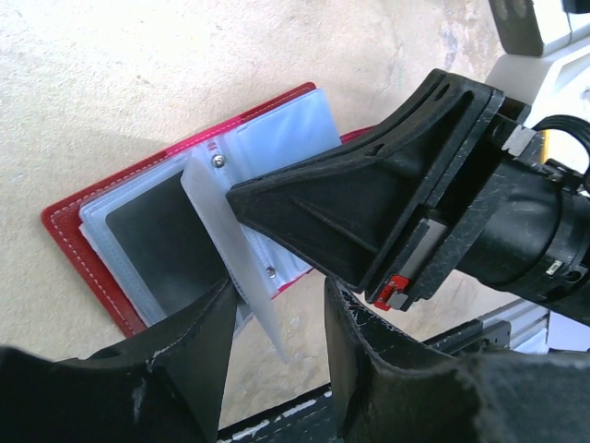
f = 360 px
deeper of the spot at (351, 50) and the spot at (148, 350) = spot at (351, 50)
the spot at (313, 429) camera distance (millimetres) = 250
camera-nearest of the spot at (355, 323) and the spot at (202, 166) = spot at (355, 323)
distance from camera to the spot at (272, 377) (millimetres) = 226
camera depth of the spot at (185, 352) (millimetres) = 77
